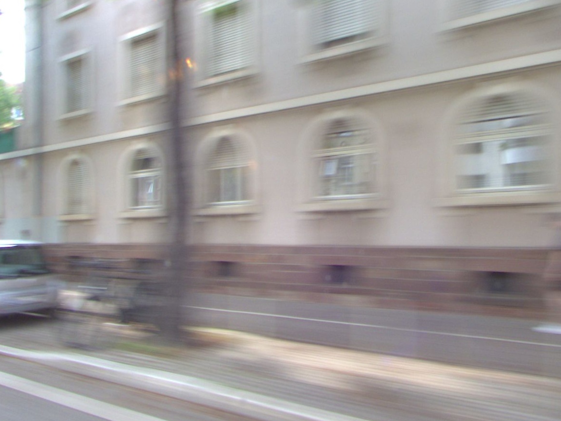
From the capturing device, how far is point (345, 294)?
30.3ft

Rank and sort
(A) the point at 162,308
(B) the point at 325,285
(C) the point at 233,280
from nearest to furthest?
(A) the point at 162,308 → (B) the point at 325,285 → (C) the point at 233,280

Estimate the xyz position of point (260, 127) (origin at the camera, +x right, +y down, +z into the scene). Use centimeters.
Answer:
(-43, -178, 1076)

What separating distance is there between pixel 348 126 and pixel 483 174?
279 centimetres

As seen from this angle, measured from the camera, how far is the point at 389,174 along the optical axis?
8.87 m

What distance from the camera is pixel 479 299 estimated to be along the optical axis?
772cm

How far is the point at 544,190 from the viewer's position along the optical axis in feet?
23.8

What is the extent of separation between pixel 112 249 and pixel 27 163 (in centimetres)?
543

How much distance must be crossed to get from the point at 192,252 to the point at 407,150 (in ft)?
15.3

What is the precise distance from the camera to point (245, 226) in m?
10.9

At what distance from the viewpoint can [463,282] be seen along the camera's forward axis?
7.89m

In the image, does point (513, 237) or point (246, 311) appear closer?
point (513, 237)

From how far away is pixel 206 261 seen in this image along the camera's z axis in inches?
453

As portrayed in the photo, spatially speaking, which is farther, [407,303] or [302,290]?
[302,290]

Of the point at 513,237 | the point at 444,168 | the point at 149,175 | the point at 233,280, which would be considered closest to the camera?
the point at 513,237

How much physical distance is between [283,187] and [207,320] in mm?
3479

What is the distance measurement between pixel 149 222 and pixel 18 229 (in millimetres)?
6715

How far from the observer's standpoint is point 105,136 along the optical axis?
14.0 metres

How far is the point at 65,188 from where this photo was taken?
1526 centimetres

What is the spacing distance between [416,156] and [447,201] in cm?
100

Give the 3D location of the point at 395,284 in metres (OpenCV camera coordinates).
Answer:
(2.16, 1.34, 8.62)

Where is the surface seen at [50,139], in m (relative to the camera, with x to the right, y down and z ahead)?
(-7.35, -2.16, 15.83)

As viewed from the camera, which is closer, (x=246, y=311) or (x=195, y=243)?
(x=195, y=243)
